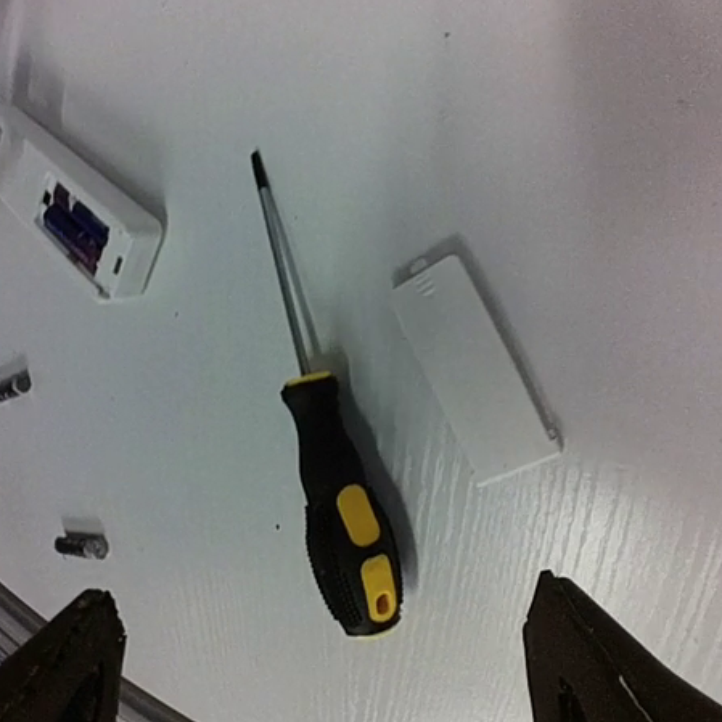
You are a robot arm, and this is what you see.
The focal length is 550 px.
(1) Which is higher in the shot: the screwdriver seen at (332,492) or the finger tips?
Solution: the screwdriver seen at (332,492)
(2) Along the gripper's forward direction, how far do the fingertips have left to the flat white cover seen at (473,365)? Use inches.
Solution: 2.7
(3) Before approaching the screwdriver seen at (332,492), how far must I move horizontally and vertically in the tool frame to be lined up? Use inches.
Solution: right by 0.1 / down by 0.8
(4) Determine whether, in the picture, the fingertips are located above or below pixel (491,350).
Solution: below
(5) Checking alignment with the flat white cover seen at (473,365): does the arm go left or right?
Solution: right
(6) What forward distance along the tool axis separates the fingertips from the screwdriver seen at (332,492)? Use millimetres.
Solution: 60
